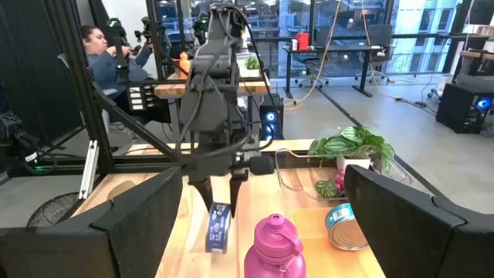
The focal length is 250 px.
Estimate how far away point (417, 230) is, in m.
0.069
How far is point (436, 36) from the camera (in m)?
4.192
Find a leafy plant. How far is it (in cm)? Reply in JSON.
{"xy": [356, 142], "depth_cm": 60.4}
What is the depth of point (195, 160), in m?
0.356
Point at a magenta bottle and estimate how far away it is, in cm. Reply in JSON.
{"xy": [275, 261], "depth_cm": 25.5}
